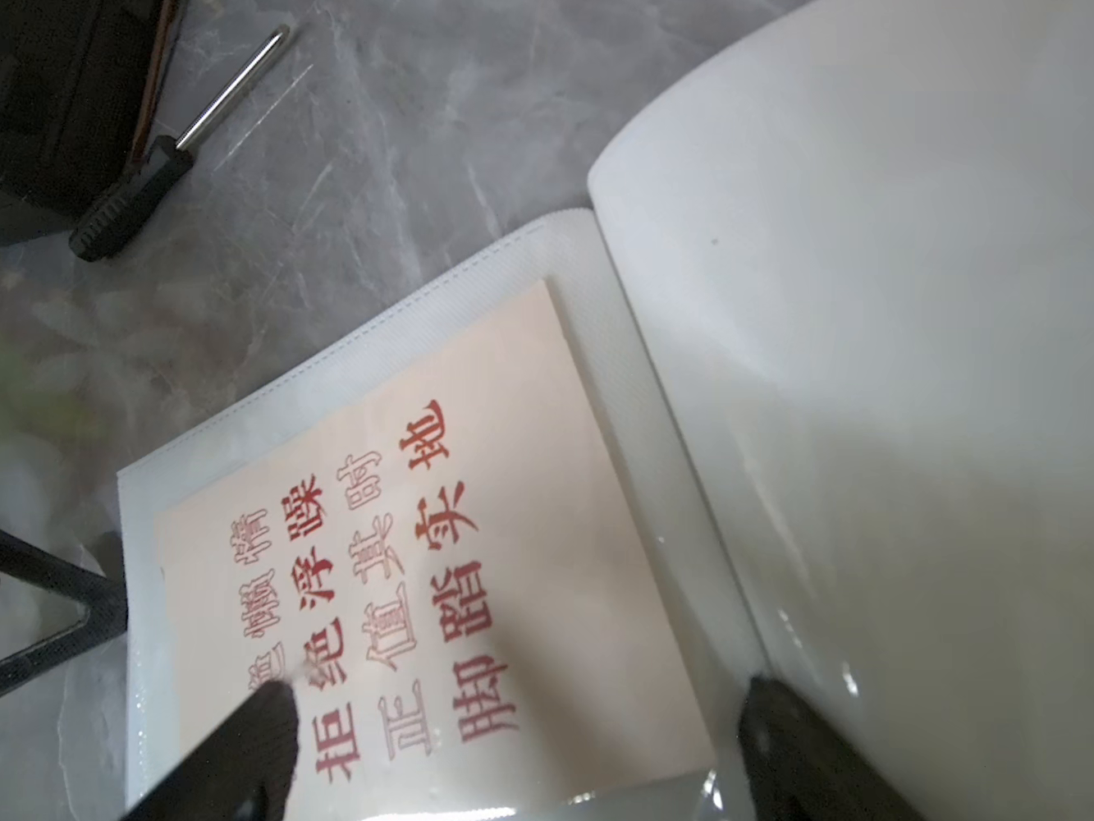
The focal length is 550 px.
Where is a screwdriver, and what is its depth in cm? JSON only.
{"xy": [119, 213], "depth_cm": 19.6}
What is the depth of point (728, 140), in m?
0.10
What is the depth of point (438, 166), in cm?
13.5
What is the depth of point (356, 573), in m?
0.12
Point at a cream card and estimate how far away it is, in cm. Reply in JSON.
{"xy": [414, 566], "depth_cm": 11.1}
